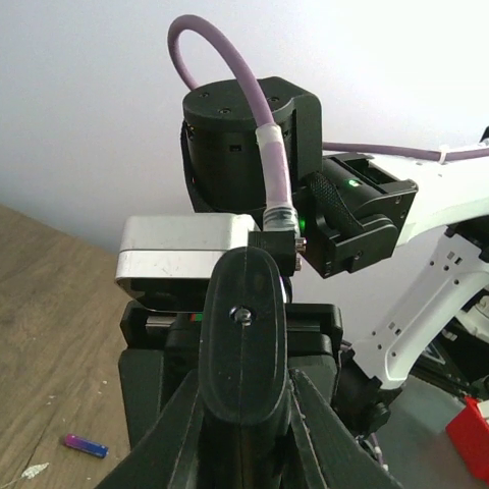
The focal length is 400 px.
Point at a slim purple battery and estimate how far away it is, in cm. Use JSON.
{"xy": [94, 448], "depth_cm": 39.6}
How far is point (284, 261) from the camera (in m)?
0.13
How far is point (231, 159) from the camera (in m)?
0.20
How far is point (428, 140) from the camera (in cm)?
70.0
